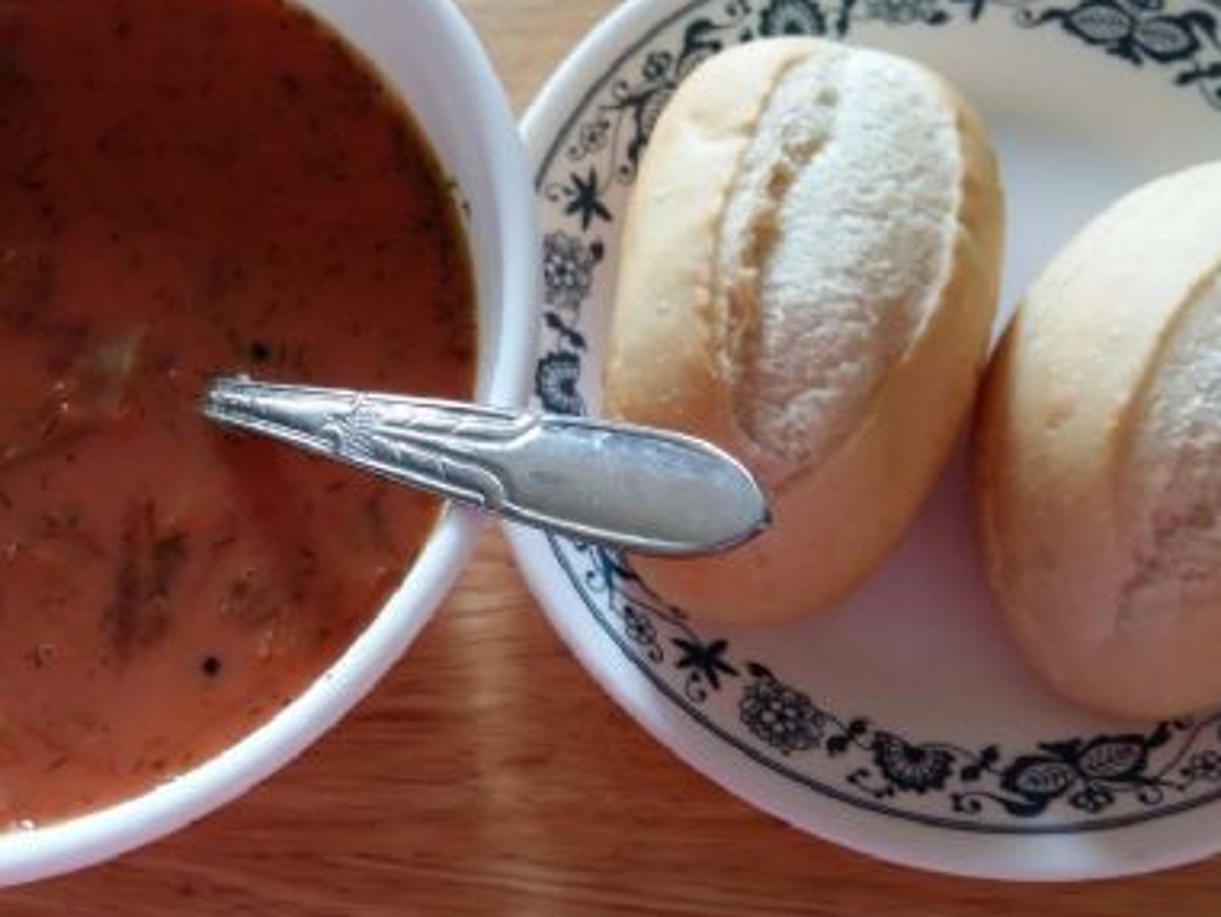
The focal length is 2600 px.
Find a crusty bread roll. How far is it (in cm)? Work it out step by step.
Location: (809, 302)
Edges: (783, 617), (828, 46)
Apparent size = sqrt((828 - 783)^2 + (617 - 46)^2) = 573 px
Physical size: about 9.4 cm
Depth = focal length * physical size / apparent size = 2600 * 9.4 / 573 = 42.7 cm
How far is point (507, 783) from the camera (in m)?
0.430
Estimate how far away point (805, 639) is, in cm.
44.0
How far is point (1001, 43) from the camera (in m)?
0.473
